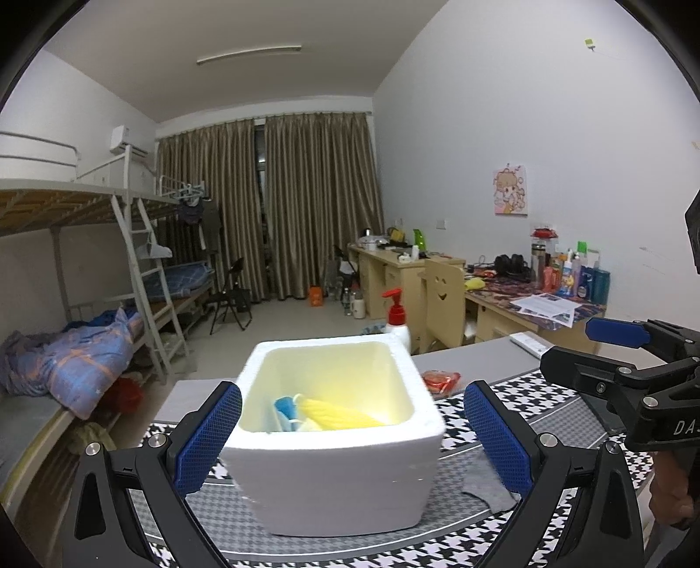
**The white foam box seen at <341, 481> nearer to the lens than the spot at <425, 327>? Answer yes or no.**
yes

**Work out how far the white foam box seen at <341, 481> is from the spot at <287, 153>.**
3.99 m

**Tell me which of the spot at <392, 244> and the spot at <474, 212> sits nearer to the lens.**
the spot at <474, 212>

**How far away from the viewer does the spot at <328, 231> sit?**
3.77 m

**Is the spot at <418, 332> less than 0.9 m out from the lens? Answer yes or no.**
no

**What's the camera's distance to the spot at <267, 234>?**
3.66 m

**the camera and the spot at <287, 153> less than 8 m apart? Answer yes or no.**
yes

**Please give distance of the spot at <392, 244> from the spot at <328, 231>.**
1.19 m

